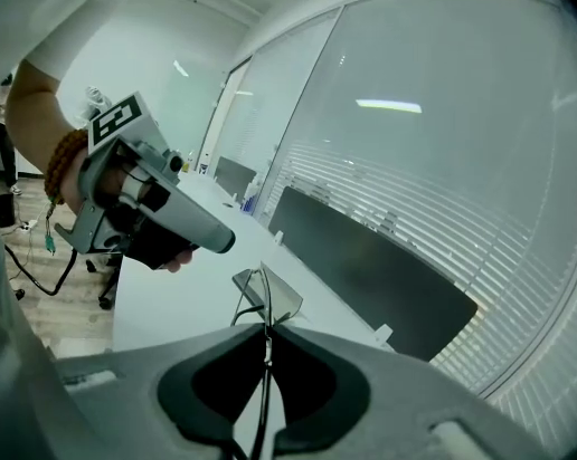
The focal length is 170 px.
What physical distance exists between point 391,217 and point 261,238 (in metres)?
0.52

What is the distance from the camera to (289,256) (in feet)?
2.30

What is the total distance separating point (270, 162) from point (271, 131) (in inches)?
8.92

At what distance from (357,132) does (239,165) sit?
833 mm

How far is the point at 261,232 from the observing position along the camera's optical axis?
811 mm

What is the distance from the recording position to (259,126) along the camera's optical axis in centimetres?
107.4

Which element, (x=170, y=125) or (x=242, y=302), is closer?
(x=242, y=302)

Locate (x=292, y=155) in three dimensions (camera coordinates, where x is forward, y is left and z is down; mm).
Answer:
(838, -25, -382)

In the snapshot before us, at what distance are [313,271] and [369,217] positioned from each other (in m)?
0.28

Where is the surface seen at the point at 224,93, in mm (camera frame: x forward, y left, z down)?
(1958, 866, -1985)

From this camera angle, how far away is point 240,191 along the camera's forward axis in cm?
108.0

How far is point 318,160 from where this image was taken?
720mm

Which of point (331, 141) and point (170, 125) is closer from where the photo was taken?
point (331, 141)

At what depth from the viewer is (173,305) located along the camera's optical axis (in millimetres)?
262

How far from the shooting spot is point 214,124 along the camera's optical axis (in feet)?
6.53

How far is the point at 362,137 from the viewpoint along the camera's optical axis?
22.87 inches

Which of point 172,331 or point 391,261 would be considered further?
point 391,261

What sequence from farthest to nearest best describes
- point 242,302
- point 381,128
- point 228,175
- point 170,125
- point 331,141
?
point 170,125 > point 228,175 > point 331,141 > point 381,128 > point 242,302

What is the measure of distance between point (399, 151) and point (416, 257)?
1.122 feet

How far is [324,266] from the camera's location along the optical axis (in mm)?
594

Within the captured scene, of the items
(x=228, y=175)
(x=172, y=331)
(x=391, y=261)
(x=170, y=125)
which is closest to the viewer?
(x=172, y=331)

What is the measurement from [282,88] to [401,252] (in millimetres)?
1187

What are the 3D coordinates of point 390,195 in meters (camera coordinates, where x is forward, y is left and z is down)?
(0.506, -0.328, -0.110)
